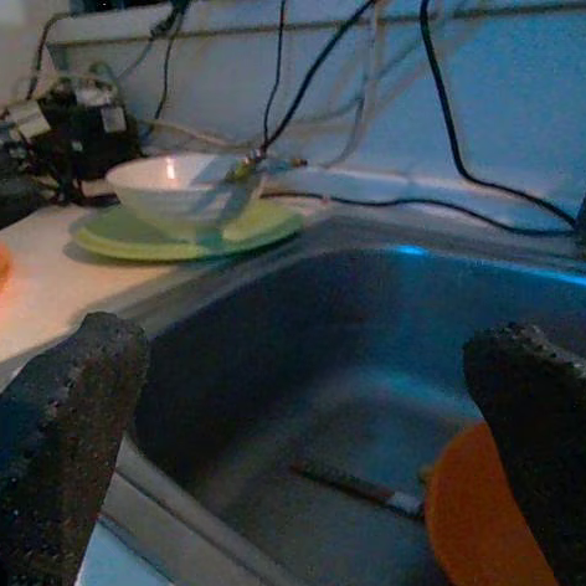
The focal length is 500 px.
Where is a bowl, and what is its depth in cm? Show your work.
Pixel: (178, 193)
Edges: (125, 205), (258, 189)
Span in the image = √((258 − 125)² + (205 − 189)²) = 134 px
Real span ≈ 12.7 cm
Distance from the camera = focal length × real span / span in the image = 500 × 12.7 / 134 = 47.4 cm
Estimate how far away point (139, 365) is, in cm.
9.7
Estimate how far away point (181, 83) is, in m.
0.735
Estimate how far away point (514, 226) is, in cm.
50.5
